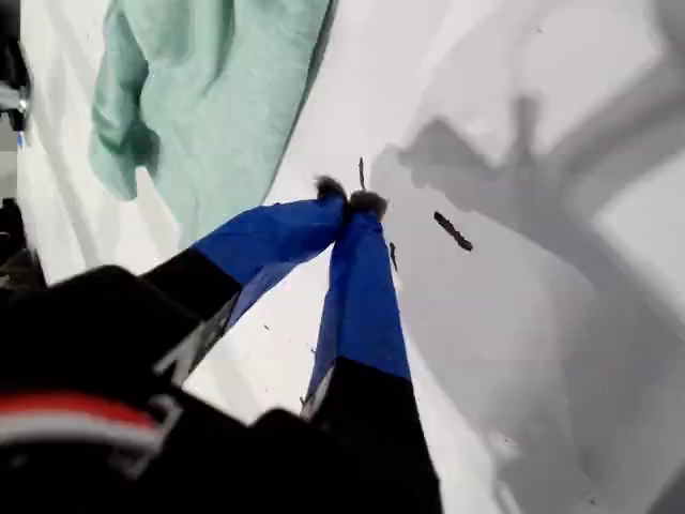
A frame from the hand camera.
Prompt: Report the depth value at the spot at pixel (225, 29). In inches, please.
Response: Roughly 9 in from the viewpoint.

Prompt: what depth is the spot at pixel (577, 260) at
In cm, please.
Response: The spot at pixel (577, 260) sits about 13 cm away.

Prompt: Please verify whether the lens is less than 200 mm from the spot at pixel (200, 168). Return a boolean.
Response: false

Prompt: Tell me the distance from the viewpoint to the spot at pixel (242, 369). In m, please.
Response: Close to 0.27 m.

